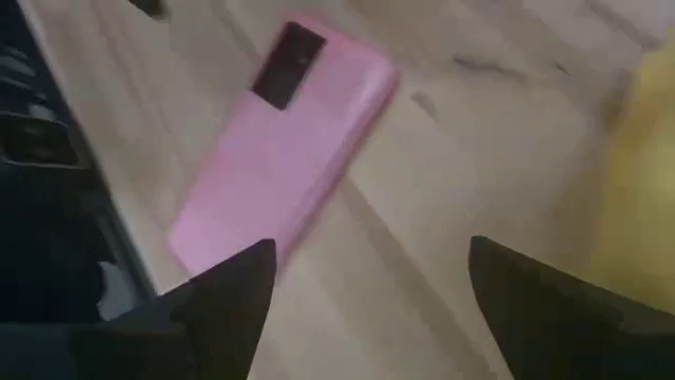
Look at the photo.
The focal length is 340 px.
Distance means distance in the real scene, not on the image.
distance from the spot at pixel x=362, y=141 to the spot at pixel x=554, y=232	8 cm
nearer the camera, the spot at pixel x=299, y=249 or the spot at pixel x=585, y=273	the spot at pixel x=585, y=273
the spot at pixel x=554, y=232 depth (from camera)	12 cm
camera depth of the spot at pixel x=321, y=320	16 cm
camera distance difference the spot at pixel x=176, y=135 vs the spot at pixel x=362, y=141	6 cm
